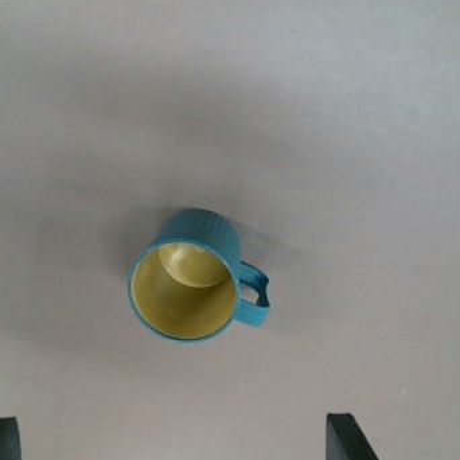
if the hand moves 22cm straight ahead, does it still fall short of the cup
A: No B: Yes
B
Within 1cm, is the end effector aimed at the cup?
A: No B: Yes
A
